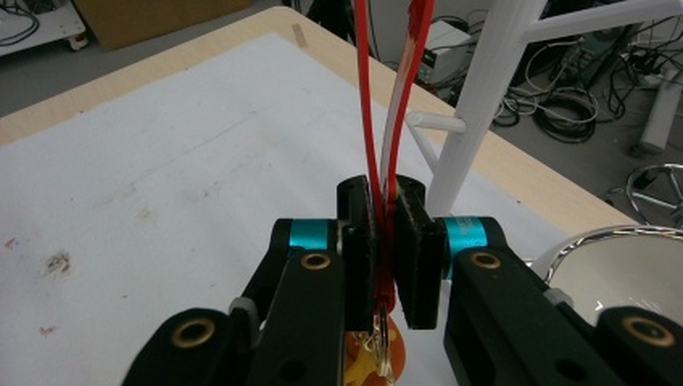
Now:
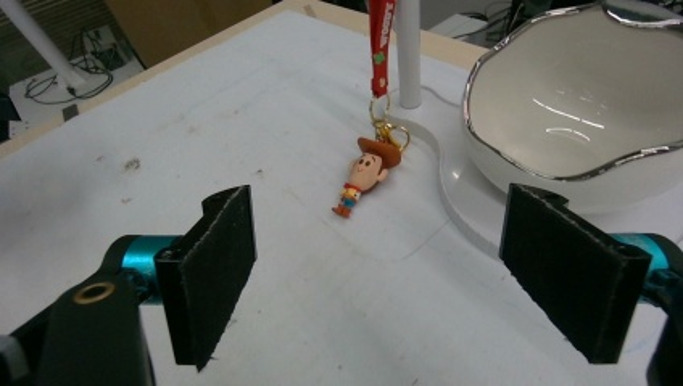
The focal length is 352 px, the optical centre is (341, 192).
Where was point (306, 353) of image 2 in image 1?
out of view
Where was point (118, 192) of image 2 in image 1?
[36, 312]
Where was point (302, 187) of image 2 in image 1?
hidden
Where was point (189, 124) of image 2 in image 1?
[142, 203]
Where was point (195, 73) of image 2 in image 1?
[152, 112]
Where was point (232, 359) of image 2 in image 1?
out of view
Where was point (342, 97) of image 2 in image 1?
hidden
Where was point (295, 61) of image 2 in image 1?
[283, 122]
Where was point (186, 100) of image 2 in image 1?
[138, 158]
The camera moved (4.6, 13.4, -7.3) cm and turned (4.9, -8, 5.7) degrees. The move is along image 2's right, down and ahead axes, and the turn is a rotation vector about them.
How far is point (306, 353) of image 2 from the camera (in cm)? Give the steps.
In image 1: out of view, so can't triangulate
Depth ≈ 21.7 cm
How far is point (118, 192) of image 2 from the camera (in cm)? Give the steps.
In image 1: (36, 312)
Lens distortion: small
With the camera's turn undone = (36, 312) rotated by (-4.9, 8, -5.7) degrees = (118, 358)
Shift in y = 358 - 192 = 166 px
Pixels from centre = 358 - 192 = 166 px
Depth = (focal length · move down - pixels from centre · move ahead) / shift = (352 · 13.4 - 166 · (-7.3)) / 166 = (4716.8 - (-1211.8)) / 166 = 5928.6 / 166 = 35.7 cm
